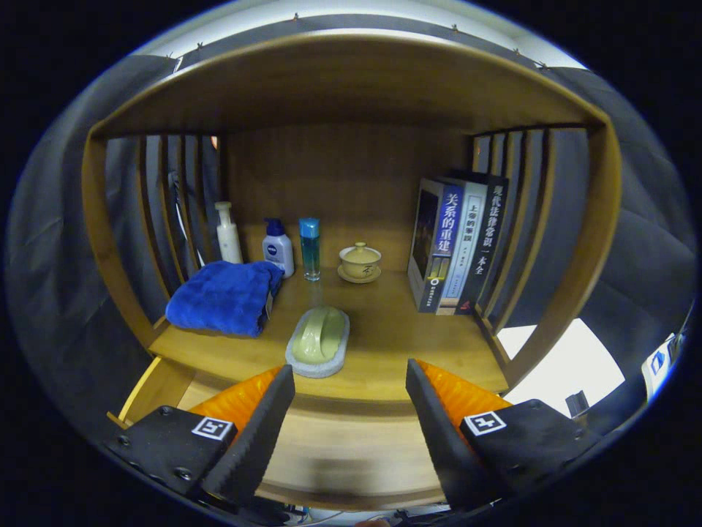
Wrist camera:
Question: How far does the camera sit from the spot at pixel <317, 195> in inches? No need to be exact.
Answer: 20 inches.

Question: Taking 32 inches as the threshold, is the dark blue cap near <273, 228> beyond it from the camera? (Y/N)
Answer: N.

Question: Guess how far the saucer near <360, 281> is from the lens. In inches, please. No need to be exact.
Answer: 18 inches.

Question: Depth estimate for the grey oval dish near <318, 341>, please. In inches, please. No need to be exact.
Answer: 11 inches.

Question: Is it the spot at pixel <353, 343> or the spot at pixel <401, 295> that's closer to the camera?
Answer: The spot at pixel <353, 343>.

